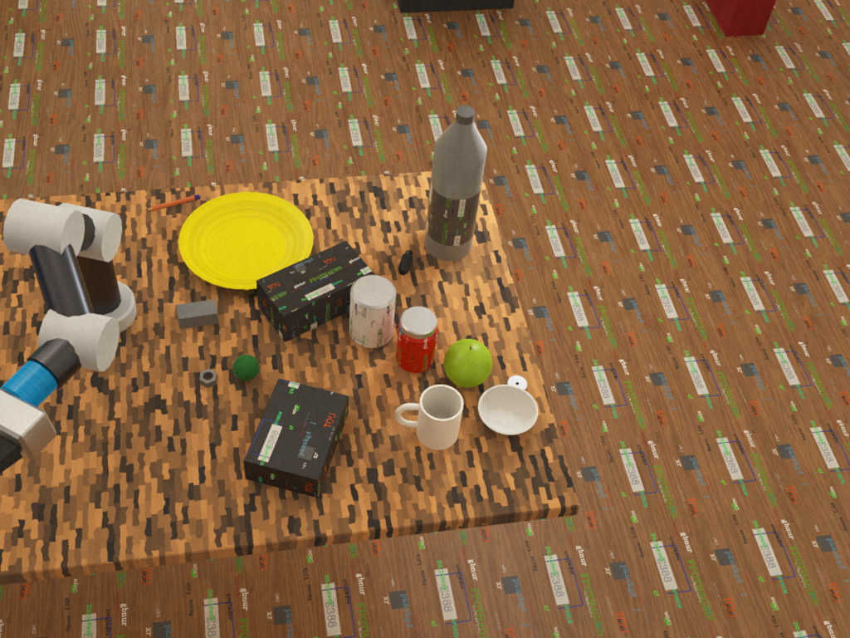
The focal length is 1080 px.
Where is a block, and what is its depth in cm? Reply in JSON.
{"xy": [197, 314], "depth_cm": 179.7}
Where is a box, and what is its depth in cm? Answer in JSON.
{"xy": [310, 290], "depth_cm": 179.2}
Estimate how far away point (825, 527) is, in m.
2.481
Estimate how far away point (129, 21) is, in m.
3.466
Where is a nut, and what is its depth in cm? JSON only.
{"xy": [208, 382], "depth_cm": 172.9}
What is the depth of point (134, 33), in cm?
342.8
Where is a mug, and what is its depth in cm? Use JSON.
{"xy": [437, 407], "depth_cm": 171.9}
